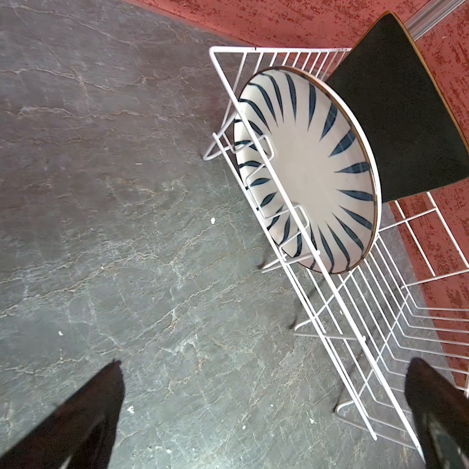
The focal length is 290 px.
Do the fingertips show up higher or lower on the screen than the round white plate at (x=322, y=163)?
Lower.
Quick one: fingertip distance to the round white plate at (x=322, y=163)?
0.195 m.
